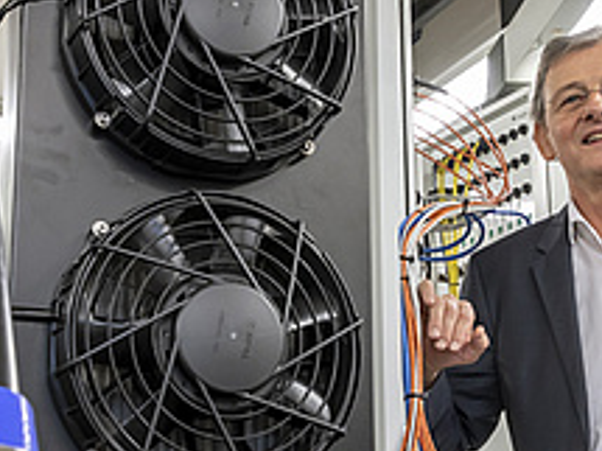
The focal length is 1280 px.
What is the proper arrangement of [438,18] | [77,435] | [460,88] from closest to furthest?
[77,435] → [460,88] → [438,18]

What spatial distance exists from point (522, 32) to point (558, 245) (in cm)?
55

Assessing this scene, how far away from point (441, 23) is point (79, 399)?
299 cm

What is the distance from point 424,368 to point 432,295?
91mm

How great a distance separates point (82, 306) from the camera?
4.38 ft

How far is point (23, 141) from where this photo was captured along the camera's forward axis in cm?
139

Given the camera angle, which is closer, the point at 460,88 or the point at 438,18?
the point at 460,88

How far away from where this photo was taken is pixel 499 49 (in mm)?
2628

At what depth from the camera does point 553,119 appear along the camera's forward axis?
213cm

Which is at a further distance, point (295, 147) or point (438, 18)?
point (438, 18)

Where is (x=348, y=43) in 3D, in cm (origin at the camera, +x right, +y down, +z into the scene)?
(6, -22, 159)

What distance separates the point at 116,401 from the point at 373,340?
13.5 inches

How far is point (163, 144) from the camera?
1.41m

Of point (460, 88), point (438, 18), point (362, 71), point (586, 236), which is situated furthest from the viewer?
point (438, 18)

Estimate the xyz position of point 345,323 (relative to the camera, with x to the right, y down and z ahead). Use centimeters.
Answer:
(5, 11, 148)

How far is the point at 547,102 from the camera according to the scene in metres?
2.16

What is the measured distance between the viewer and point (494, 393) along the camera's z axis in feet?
6.57

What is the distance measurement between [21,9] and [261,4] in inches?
11.0

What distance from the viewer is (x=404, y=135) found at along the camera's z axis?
1660 millimetres

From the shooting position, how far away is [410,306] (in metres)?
1.58

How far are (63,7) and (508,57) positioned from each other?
120 centimetres

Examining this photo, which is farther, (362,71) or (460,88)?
(460,88)

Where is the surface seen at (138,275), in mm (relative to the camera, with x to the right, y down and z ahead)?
(-179, 55, 1392)
